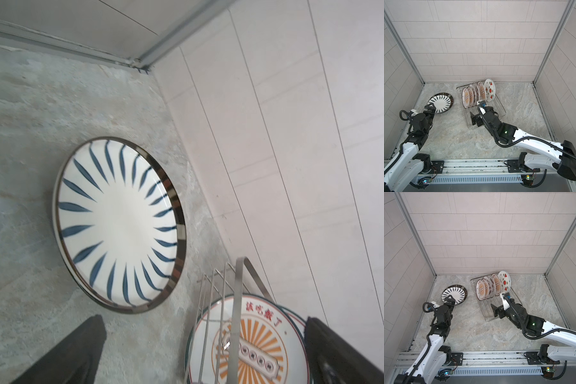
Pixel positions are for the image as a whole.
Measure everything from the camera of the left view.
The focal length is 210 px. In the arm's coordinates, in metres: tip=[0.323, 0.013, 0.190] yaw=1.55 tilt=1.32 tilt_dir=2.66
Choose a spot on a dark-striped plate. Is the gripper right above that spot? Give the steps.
Dark-striped plate: pixel (121, 225)
Spot straight below the gripper: (1, 343)
Offset right in the image ≈ 0.065 m
Offset up in the image ≈ 0.122 m
Image right, in the arm's axes = (cos(yaw), sin(yaw)) = (cos(1.55), sin(1.55)) = (0.021, 1.000)
Image up, in the arm's axes = (-sin(yaw), cos(yaw)) = (-1.000, 0.021)
Move = offset right × image right + offset up × image up = 0.065 × (0.021, 1.000) + 0.122 × (-1.000, 0.021) = (-0.121, 0.068) m
Goal = tip + move = (0.323, 0.013) + (-0.121, 0.068) = (0.202, 0.081) m
Distance to move = √((-0.121)² + 0.068²) = 0.139 m
Lined up (within 0.02 m)? 0.139 ≥ 0.02, so no
